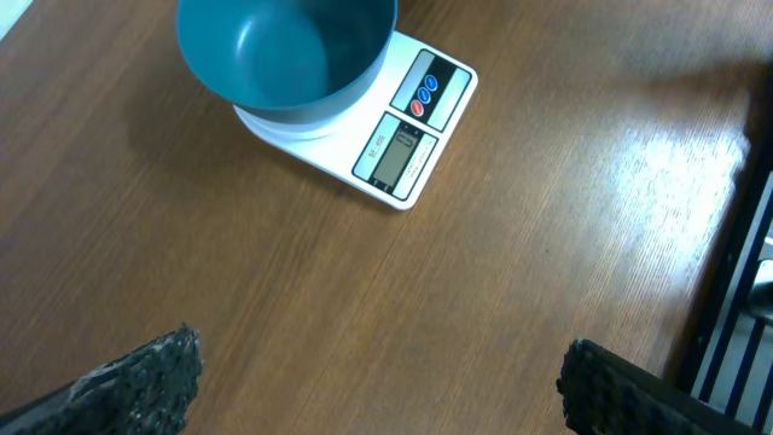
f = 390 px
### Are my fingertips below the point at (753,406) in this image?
no

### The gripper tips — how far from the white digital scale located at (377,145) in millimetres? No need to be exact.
about 277 mm

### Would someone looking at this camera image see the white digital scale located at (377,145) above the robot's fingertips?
yes

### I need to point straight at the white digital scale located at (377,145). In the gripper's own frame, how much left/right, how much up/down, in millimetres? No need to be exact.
left 9 mm, down 25 mm

